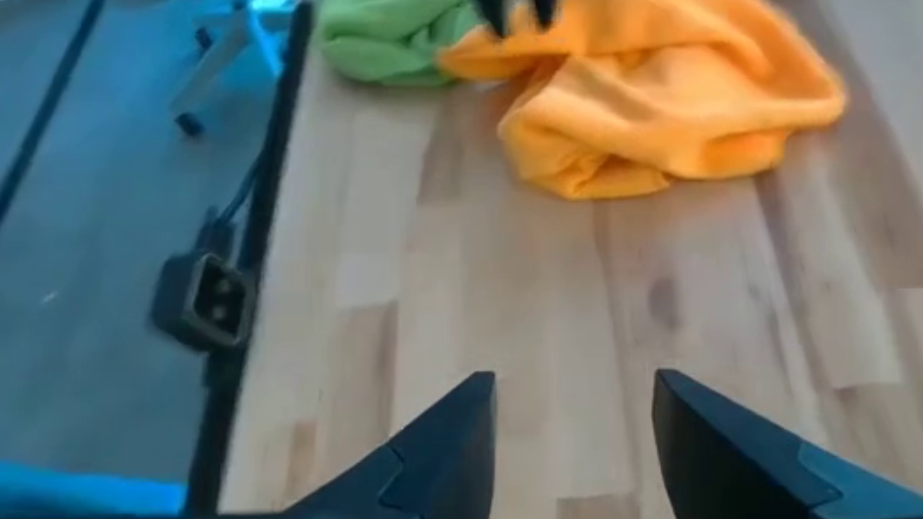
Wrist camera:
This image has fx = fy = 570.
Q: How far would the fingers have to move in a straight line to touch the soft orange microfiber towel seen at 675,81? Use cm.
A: 30.7 centimetres
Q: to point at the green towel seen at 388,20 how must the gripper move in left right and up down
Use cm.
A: Left by 11.0 centimetres, then up by 10.2 centimetres
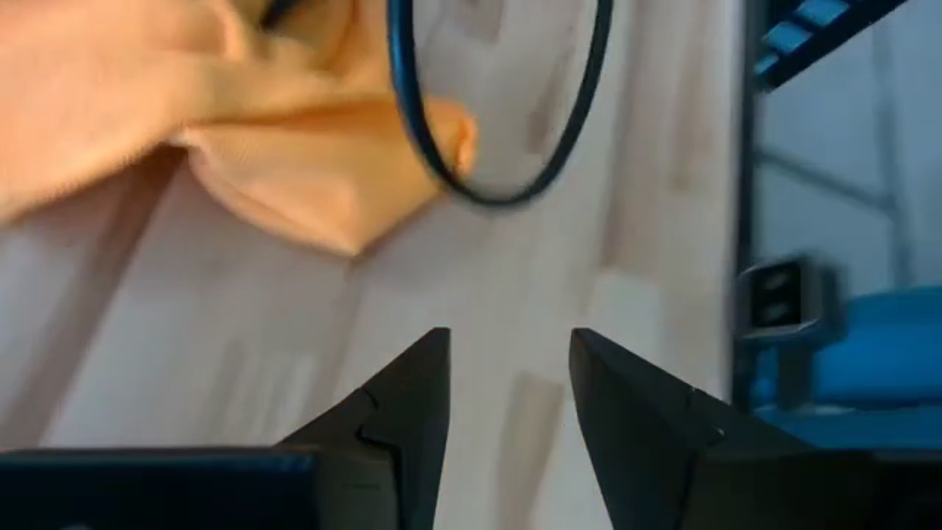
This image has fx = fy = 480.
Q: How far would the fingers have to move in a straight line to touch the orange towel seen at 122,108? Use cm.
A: 19.8 centimetres
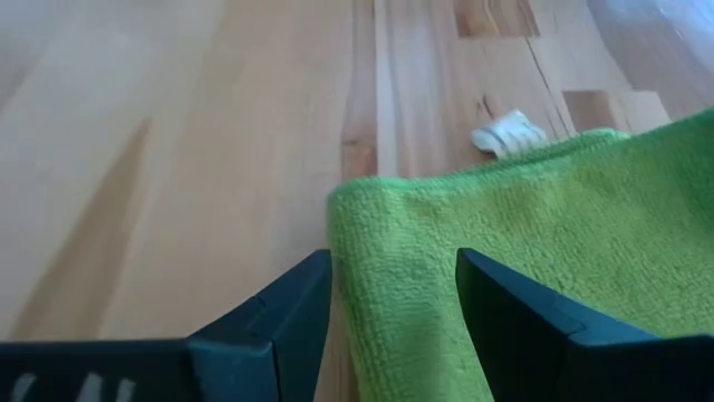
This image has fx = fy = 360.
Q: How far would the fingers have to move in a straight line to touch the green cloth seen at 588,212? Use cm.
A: 8.1 centimetres
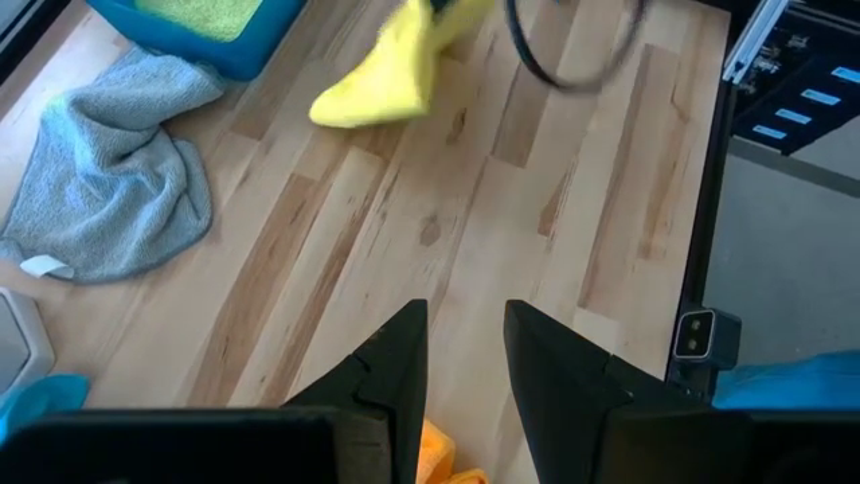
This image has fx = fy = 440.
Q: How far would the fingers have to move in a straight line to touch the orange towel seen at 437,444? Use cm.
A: 24.2 centimetres
